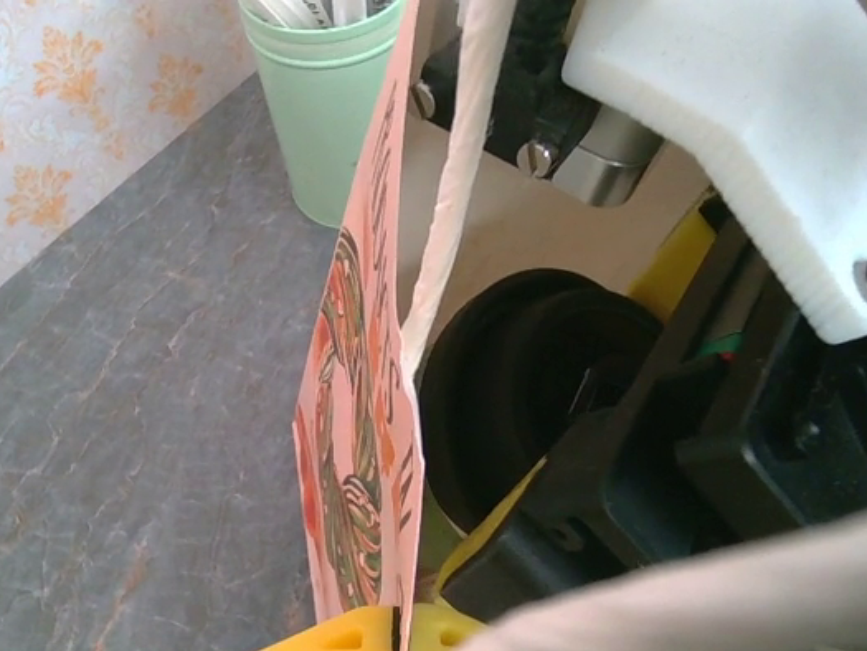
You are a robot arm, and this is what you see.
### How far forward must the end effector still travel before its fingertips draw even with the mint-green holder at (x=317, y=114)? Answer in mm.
369

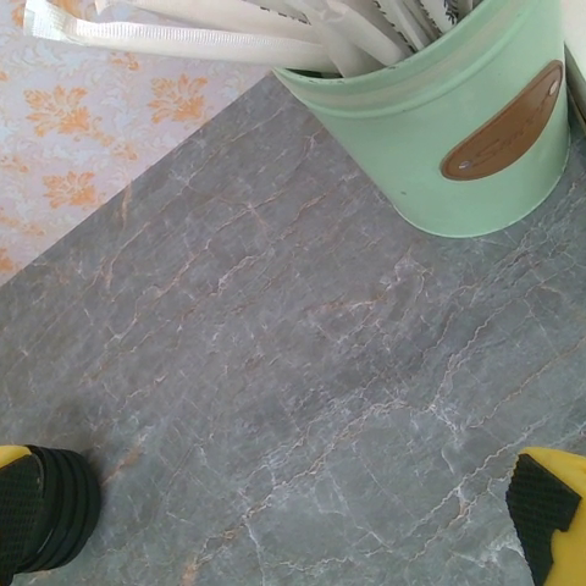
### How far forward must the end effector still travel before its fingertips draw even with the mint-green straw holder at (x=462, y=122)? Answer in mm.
119

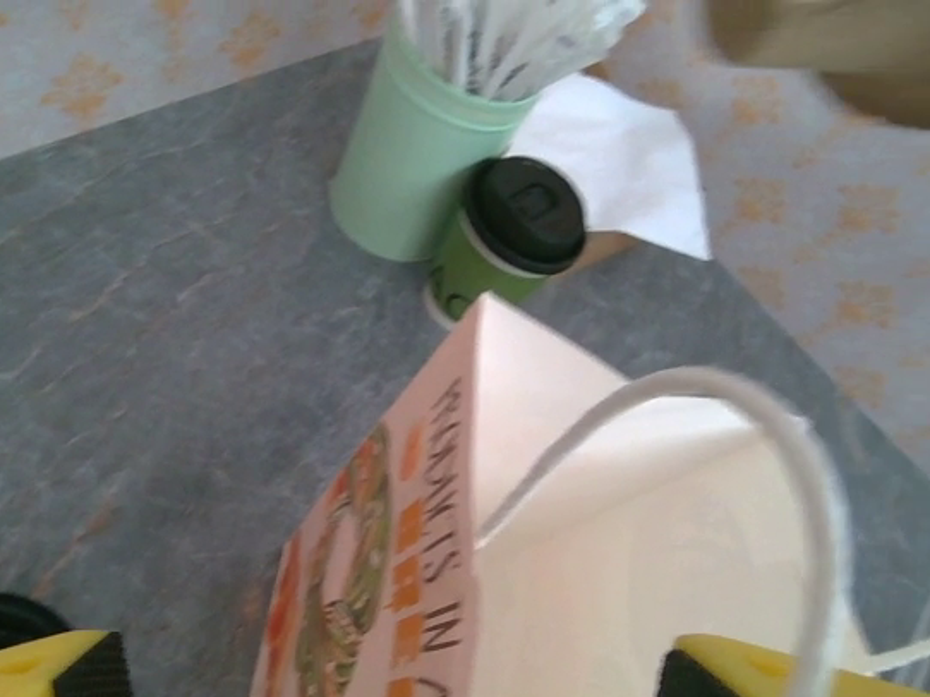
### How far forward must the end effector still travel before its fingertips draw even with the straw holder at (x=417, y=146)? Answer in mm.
398

